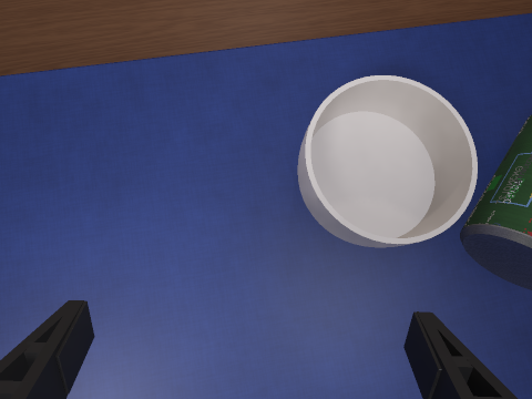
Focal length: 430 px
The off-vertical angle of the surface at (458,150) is 1 degree.
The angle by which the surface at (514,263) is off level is 90 degrees.
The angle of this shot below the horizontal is 76 degrees.
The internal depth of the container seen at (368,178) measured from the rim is 0.04 m.
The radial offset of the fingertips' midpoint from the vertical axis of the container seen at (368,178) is 0.14 m.
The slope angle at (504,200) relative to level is 63 degrees.
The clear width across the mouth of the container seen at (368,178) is 0.11 m.
